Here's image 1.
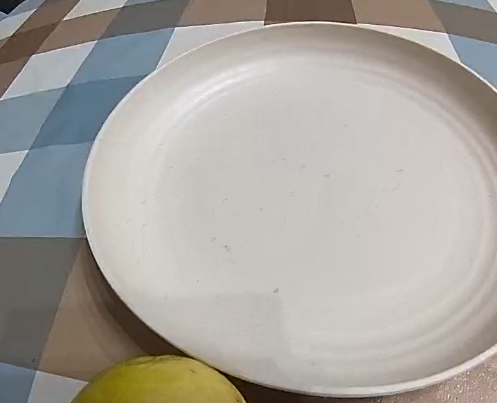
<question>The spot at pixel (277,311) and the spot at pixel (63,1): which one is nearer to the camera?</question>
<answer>the spot at pixel (277,311)</answer>
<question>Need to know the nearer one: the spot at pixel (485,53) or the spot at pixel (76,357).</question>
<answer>the spot at pixel (76,357)</answer>
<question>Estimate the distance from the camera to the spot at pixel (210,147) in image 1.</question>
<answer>0.212 metres</answer>
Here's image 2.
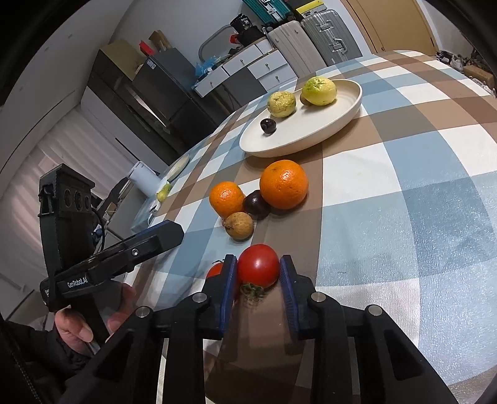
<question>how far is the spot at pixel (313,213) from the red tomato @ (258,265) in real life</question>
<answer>0.068 metres</answer>
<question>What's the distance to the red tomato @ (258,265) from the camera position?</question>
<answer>0.120 metres</answer>
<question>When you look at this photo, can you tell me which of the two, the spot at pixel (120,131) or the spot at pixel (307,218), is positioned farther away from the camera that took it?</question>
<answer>the spot at pixel (120,131)</answer>
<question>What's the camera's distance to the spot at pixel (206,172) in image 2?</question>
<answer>0.386 metres</answer>
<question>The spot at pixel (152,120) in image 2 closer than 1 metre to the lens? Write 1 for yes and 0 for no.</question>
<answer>0</answer>
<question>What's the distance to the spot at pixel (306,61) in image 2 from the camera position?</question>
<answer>1.576 metres</answer>
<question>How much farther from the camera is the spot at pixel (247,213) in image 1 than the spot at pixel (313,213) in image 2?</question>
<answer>0.030 metres</answer>
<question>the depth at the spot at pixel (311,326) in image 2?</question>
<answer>0.065 metres</answer>
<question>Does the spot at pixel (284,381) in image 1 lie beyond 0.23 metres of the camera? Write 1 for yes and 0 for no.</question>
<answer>0</answer>
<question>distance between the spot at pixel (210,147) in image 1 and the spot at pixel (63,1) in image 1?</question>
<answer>0.359 metres</answer>
